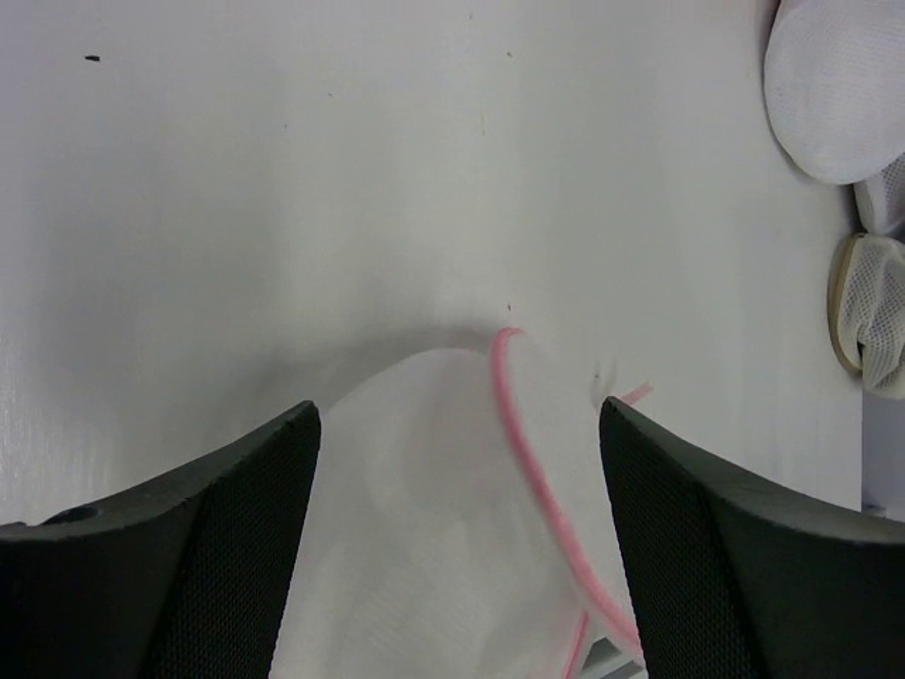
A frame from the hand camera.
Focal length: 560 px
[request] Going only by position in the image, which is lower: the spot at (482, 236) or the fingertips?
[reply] the fingertips
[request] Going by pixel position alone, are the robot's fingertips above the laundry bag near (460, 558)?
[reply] yes
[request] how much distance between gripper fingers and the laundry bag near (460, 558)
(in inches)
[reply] approx. 5.9 in
